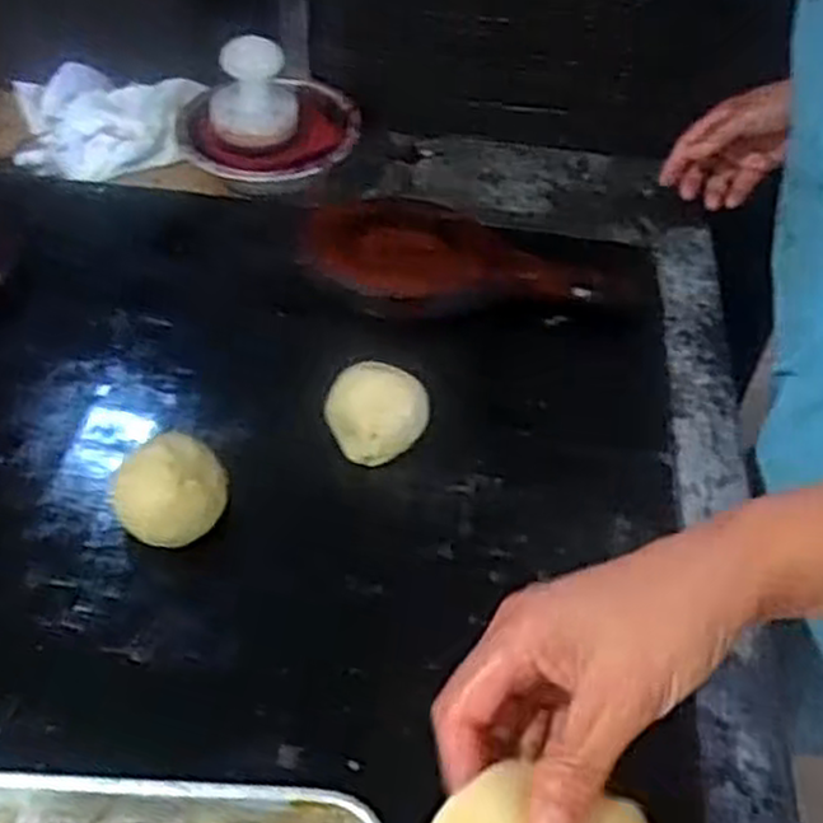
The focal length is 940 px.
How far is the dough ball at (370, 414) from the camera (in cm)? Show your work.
Edge pixels: (323, 413), (430, 413)
True span ~ 7.9 cm
Span in the image = 430 - 323 = 107 px
Distance from the camera = focal length * true span / span in the image = 940 * 7.9 / 107 = 69.4 cm
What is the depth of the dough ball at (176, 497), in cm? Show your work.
Edge pixels: (109, 491), (228, 490)
True span ~ 8.1 cm
Span in the image = sqrt((228 - 109)**2 + (491 - 490)**2) = 119 px
Distance from the camera = focal length * true span / span in the image = 940 * 8.1 / 119 = 64.0 cm
